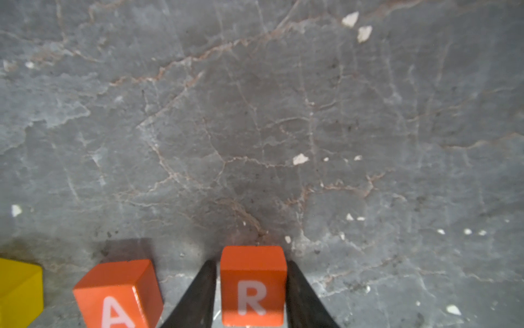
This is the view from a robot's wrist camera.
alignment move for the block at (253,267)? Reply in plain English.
0.0 inches right and 0.6 inches up, roughly.
